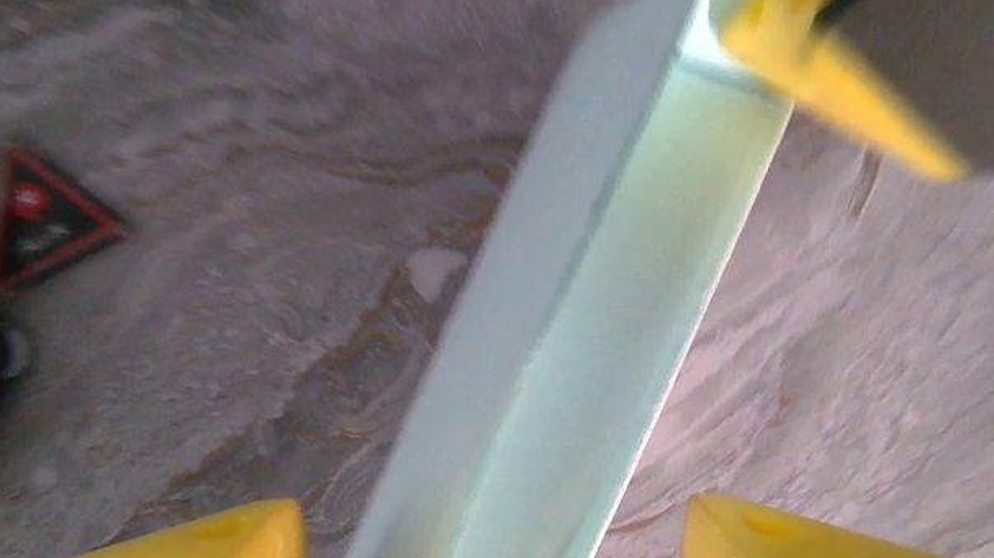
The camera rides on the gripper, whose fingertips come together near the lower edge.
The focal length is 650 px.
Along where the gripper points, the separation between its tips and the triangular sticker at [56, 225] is 7 in.
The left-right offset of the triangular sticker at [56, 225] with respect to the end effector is 7 in to the left.
